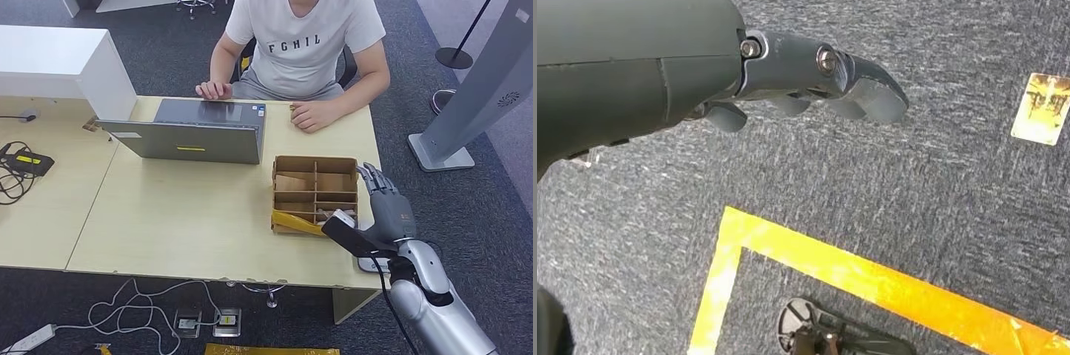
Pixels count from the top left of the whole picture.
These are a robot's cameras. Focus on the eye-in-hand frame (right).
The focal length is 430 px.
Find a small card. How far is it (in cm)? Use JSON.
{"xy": [1045, 108], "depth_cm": 50.8}
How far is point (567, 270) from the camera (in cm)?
87.6
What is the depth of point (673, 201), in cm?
75.5
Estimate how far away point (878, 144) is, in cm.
59.6
